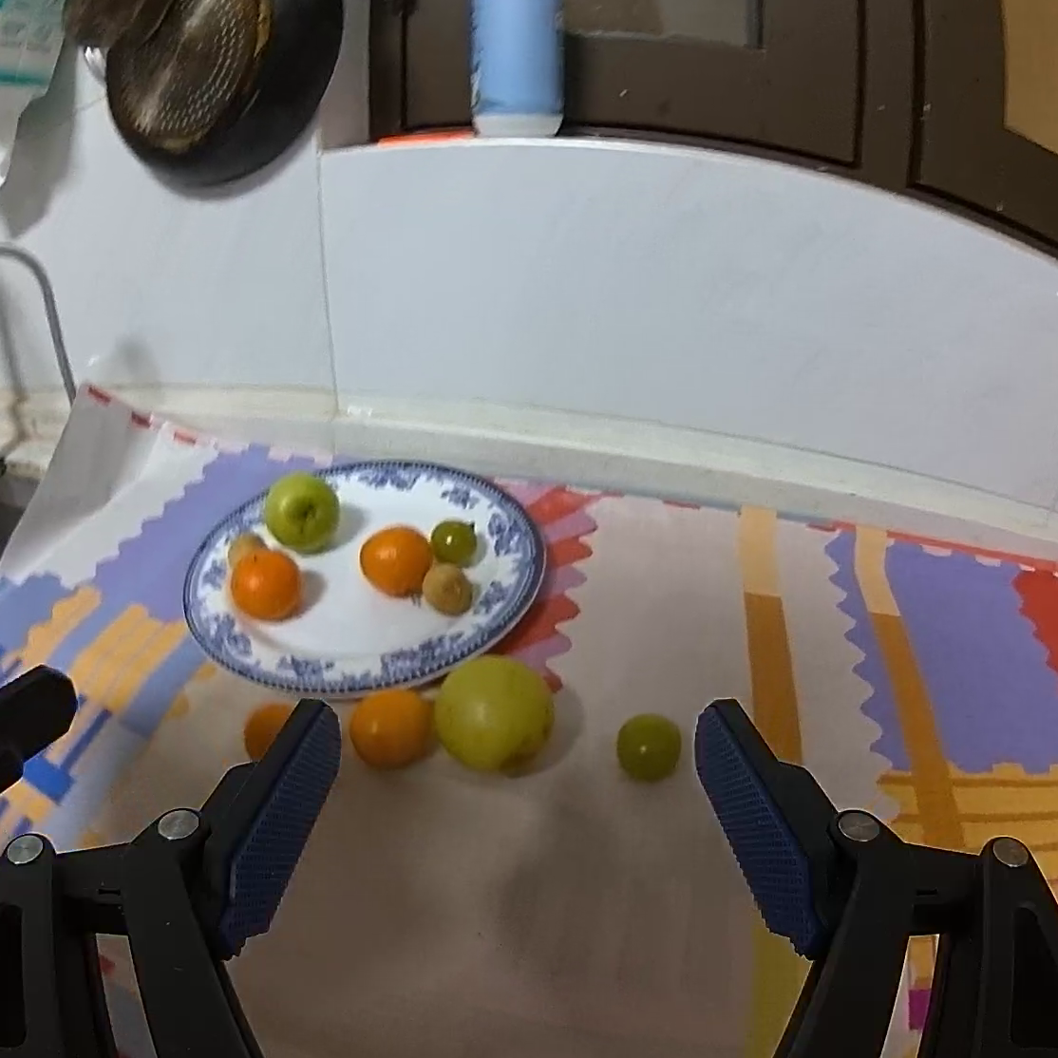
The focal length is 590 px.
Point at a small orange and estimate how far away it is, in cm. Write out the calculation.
Position in the image: (395, 557)
Edge pixels: (363, 544), (426, 573)
Apparent span = √((426 − 363)² + (573 − 544)²) = 69 px
Actual span ≈ 3.8 cm
Depth = focal length × actual span ÷ apparent span = 590 × 3.8 ÷ 69 = 32.5 cm
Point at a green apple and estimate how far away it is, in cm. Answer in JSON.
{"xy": [300, 511], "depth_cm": 33.7}
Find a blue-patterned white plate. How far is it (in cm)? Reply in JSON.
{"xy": [353, 639], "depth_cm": 29.7}
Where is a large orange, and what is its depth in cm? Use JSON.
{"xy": [263, 583], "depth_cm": 29.1}
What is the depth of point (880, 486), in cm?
35.6
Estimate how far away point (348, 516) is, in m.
0.388
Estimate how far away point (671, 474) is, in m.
0.387
